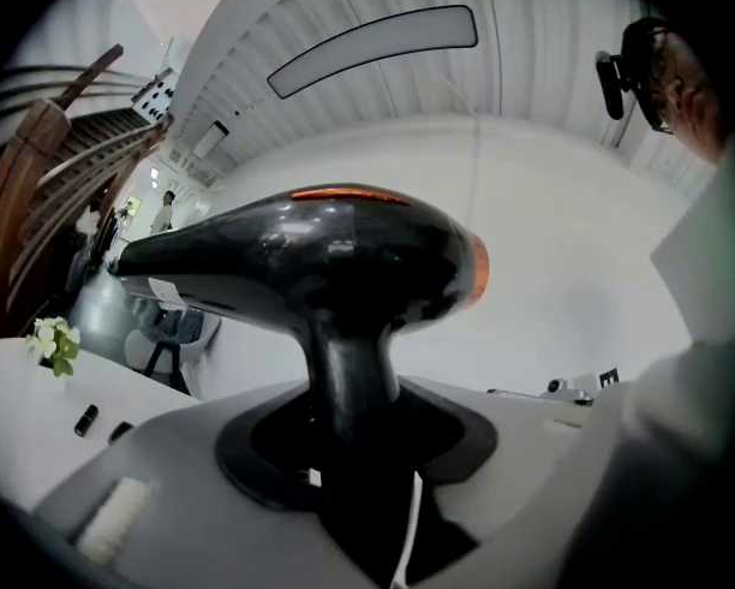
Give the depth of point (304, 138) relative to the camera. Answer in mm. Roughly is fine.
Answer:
I'd estimate 1437 mm.
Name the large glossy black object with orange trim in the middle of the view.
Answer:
It is a hair dryer.
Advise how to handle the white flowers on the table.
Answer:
Move them gently by their base, without squeezing the petals or leaves.
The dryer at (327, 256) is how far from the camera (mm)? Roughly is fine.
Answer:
Roughly 70 mm.
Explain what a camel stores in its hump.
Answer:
A camel stores fat in its hump.
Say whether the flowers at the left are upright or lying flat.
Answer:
The flowers are upright.
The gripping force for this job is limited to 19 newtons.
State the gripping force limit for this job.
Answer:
19 newtons
